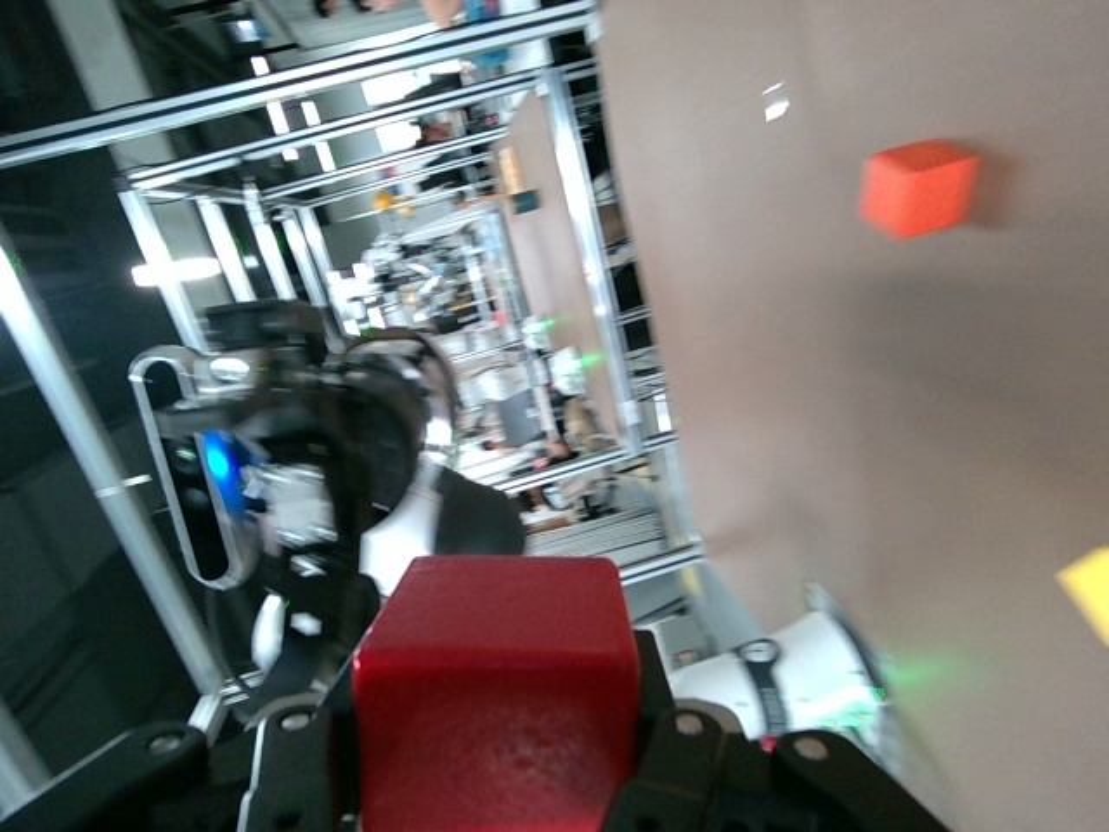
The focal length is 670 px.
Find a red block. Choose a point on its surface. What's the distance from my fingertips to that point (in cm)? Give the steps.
Where the fingertips would meet: pixel (514, 662), depth ≈ 16.4 cm
Red block: pixel (498, 663), depth ≈ 12.4 cm
Ahead = object depth − fingertip depth = 12.4 − 16.4 = -4.0 cm
Right of the fingertips ≈ 0.0 cm
Down from the fingertips ≈ -1.4 cm
Total distance = √(ahead² + right² + down²) = √((-4.0)² + 0.0² + (-1.4)²) = 4.2 cm
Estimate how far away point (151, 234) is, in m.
1.96
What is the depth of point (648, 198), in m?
1.25
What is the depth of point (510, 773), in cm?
12.5
